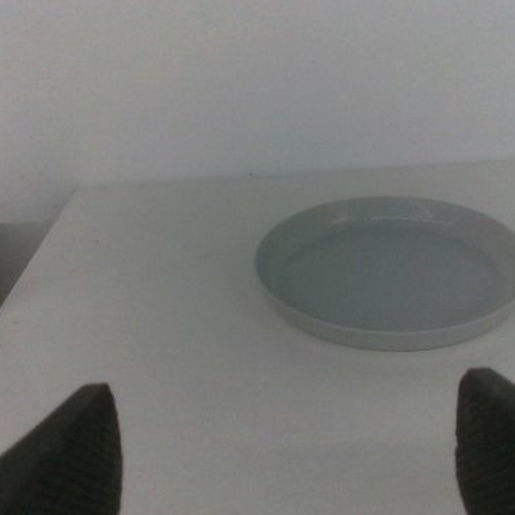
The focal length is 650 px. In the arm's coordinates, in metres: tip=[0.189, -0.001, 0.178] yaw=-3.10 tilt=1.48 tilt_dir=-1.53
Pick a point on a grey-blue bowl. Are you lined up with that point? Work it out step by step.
Grey-blue bowl: pixel (394, 269)
Spot straight below the gripper: below the picture
Error right in the picture ≈ 0.080 m
Error up in the picture ≈ 0.313 m
Picture right, in the arm's axes = (cos(yaw), sin(yaw)) = (cos(-3.10), sin(-3.10)) = (-0.999, -0.042)
Picture up, in the arm's axes = (-sin(yaw), cos(yaw)) = (0.042, -0.999)
Move = error right × picture right + error up × picture up = 0.080 × (-0.999, -0.042) + 0.313 × (0.042, -0.999) = (-0.067, -0.316) m
Target = tip + move = (0.189, -0.001) + (-0.067, -0.316) = (0.122, -0.317) m
Distance to move = √((-0.067)² + (-0.316)²) = 0.323 m
Lined up (within 0.02 m)? 0.323 ≥ 0.02, so no
